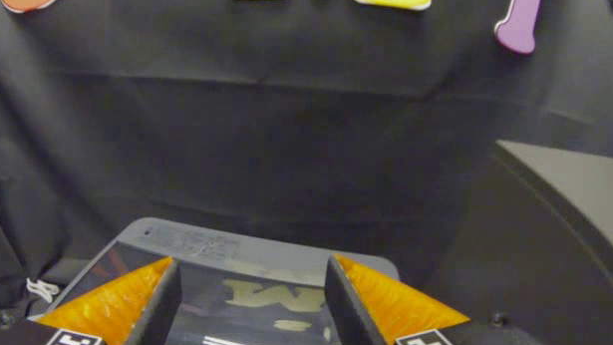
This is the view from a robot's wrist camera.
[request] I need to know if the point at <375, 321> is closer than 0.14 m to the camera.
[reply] yes
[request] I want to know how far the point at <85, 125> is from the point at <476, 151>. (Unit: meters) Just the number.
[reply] 0.805
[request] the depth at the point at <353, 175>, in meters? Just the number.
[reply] 0.603
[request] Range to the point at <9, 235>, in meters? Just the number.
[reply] 0.602
